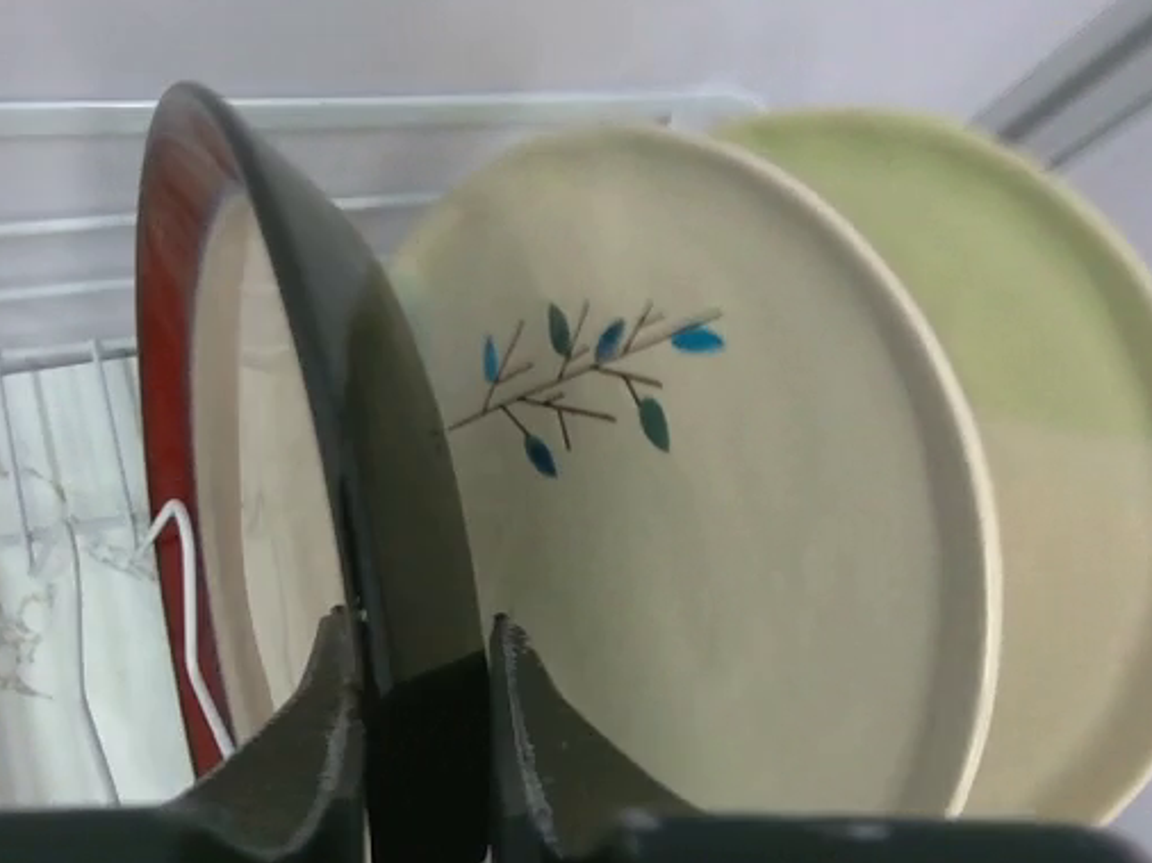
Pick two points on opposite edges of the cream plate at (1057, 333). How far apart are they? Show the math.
Physical size ≈ 15.3 cm
Edges: (910, 117), (1149, 771)
Apparent size = √((1149 − 910)² + (771 − 117)²) = 696 px
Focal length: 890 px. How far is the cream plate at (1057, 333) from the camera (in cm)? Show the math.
Distance = focal length × physical size ÷ apparent size = 890 × 15.3 ÷ 696 = 19.6 cm
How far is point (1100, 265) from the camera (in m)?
0.179
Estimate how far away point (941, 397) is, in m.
0.151
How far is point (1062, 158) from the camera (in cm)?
33.5
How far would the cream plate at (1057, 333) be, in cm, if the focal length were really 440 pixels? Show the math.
Distance = focal length × physical size ÷ apparent size = 440 × 15.3 ÷ 696 = 9.7 cm
